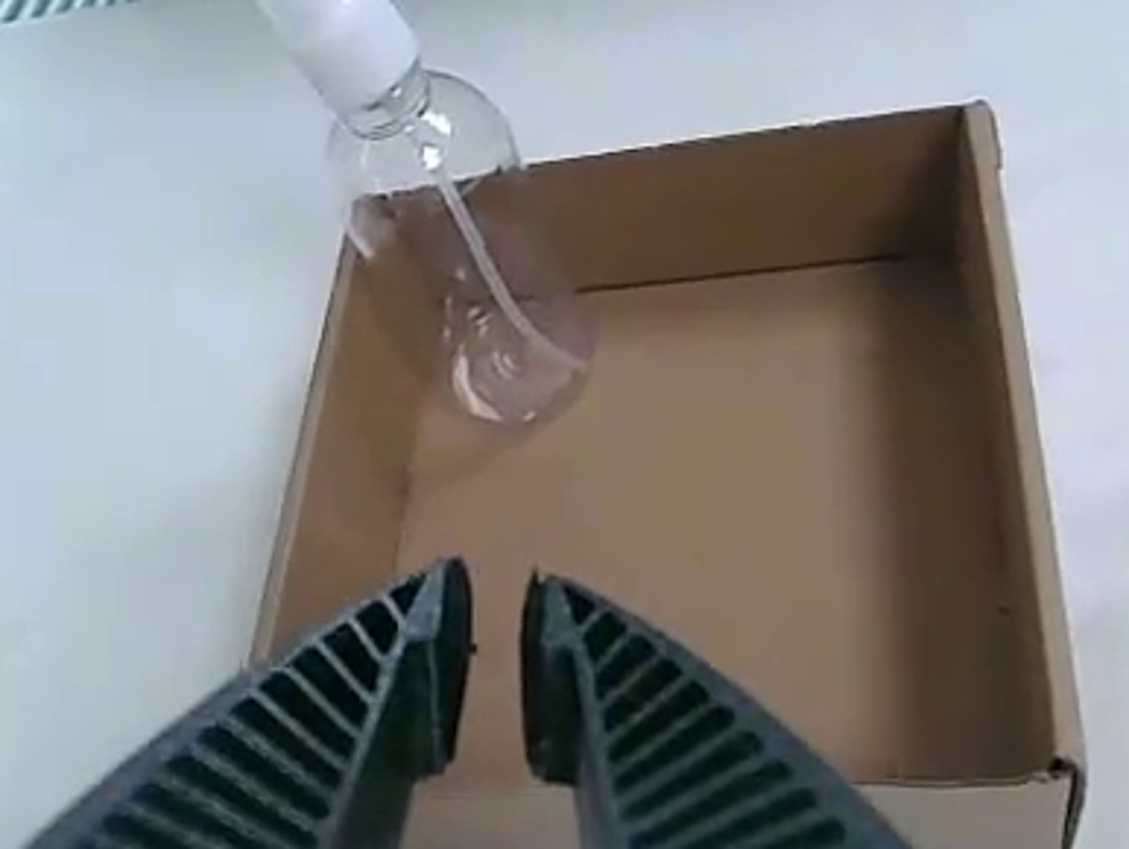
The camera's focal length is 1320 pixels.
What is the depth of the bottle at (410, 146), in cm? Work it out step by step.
Physical size ≈ 4.0 cm
Edges: (340, 180), (493, 107)
Apparent size = √((493 - 340)² + (180 - 107)²) = 170 px
Depth = focal length × physical size / apparent size = 1320 × 4.0 / 170 = 31.1 cm
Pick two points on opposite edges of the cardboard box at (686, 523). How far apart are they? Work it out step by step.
Physical size ≈ 16.4 cm
Edges: (269, 579), (1044, 476)
Apparent size = √((1044 - 269)² + (579 - 476)²) = 782 px
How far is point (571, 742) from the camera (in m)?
0.118
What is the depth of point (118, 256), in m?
0.439
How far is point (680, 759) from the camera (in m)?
0.105
